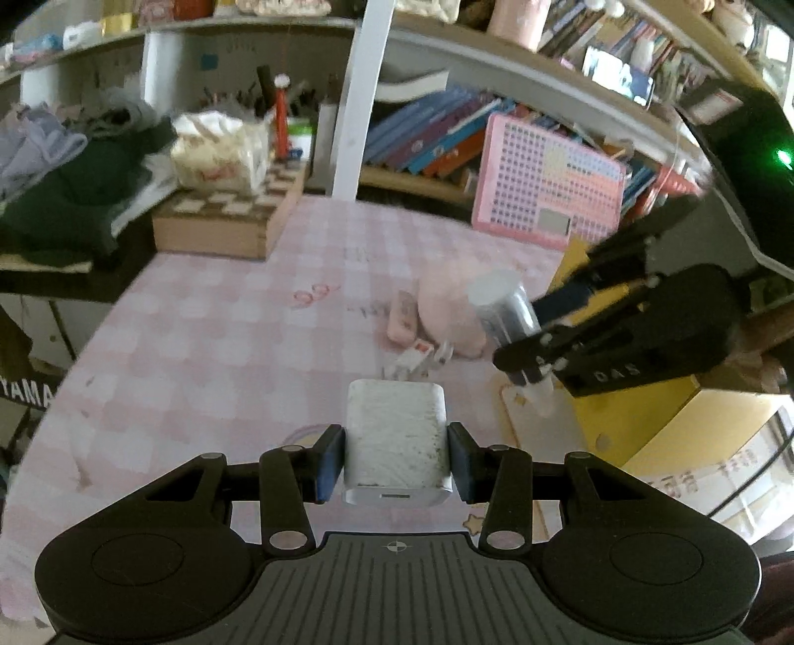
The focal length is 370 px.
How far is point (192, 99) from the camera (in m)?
0.610
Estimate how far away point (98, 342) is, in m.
0.250
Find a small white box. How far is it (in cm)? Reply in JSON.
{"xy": [398, 453], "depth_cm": 13.4}
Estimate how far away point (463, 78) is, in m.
0.649
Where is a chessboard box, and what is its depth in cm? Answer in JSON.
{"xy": [230, 225], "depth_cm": 36.1}
